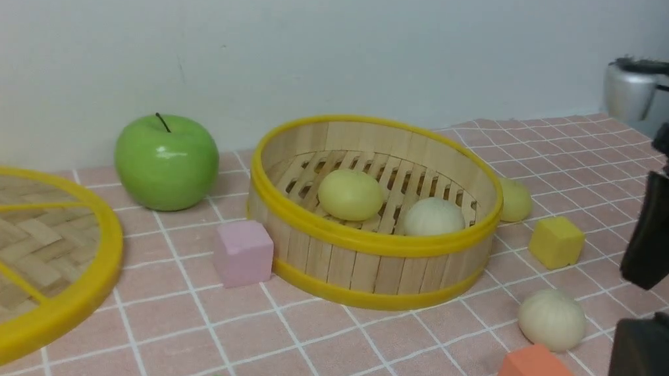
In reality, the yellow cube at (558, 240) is 4.8 cm wide.
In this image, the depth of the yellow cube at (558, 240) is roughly 54.7 cm.
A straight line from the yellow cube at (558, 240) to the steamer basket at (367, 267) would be 20.0 cm long.
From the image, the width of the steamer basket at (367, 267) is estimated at 19.7 cm.
